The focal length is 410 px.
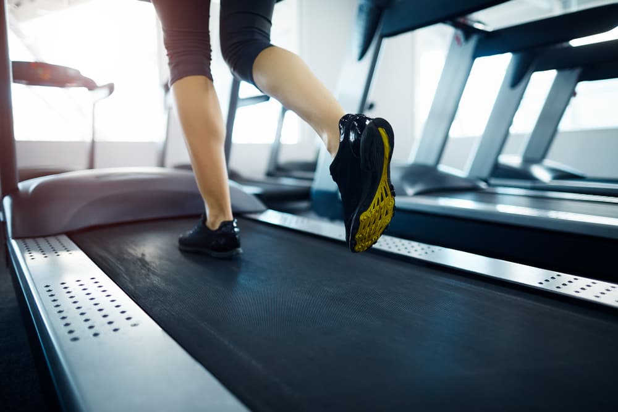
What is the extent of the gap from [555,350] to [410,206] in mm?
1265

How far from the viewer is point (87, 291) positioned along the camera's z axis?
2.72 feet

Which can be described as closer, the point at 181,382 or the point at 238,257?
the point at 181,382

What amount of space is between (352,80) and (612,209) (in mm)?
1358

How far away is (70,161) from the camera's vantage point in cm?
357

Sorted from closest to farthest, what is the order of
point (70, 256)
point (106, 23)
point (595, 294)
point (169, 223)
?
point (595, 294) → point (70, 256) → point (169, 223) → point (106, 23)

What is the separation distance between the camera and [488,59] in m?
2.83

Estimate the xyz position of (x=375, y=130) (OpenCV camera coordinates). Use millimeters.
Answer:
(126, -143, 772)

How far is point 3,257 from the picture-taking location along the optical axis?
5.74 ft

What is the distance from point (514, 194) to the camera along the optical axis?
7.46 feet

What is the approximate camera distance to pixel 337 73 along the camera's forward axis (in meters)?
5.65

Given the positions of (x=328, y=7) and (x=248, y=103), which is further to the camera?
(x=328, y=7)

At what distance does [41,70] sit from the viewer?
7.13 ft

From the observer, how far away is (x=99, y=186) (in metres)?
1.65

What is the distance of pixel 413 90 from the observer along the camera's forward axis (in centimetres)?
610

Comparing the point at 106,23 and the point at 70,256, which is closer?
the point at 70,256

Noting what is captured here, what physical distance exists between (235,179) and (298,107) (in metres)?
3.28

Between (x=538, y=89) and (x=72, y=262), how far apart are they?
18.2 feet

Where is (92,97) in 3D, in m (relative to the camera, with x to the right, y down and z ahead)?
(-1.33, -0.67, 2.52)

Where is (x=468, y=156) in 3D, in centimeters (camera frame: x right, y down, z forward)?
(196, -61, 503)

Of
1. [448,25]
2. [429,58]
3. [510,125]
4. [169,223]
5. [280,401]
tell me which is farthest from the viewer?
[429,58]

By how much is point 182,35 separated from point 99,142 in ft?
10.4

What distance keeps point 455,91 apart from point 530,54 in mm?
770
